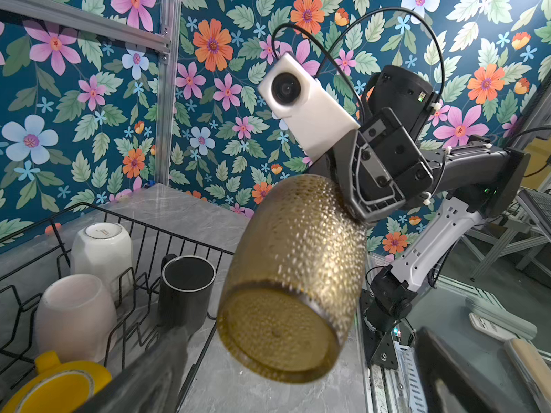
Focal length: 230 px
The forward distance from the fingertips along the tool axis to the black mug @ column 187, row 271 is 9 inches.
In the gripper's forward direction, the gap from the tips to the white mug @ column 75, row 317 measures 5 inches.
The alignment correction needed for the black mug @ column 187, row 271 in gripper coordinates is 7 inches left and 7 inches down.
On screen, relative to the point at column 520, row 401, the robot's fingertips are higher.
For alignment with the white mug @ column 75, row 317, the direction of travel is left.
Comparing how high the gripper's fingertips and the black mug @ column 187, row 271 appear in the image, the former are lower.
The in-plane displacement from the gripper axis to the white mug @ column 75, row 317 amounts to 11 inches left and 6 inches down.
